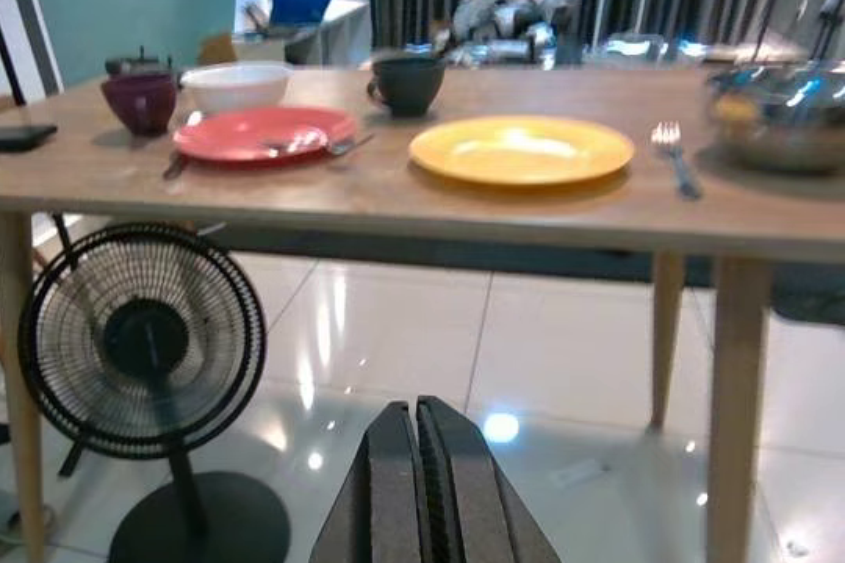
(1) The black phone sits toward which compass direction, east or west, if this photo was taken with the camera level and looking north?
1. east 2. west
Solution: 2
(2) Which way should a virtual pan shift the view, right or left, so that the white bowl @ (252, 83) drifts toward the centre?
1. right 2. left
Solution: 2
